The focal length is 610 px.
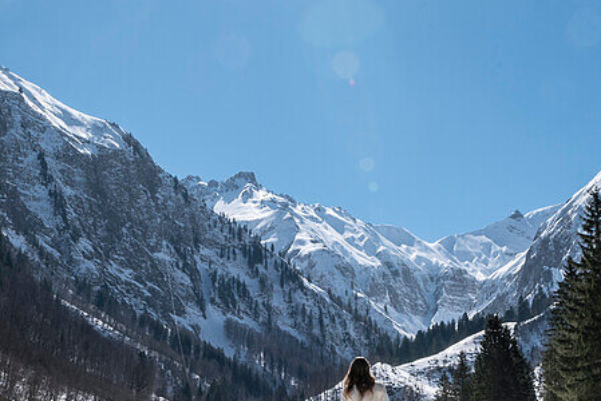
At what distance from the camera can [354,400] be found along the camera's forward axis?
10519 millimetres

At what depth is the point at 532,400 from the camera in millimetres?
67044

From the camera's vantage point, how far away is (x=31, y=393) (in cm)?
6687

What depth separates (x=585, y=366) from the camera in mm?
32948

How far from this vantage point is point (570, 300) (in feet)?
117
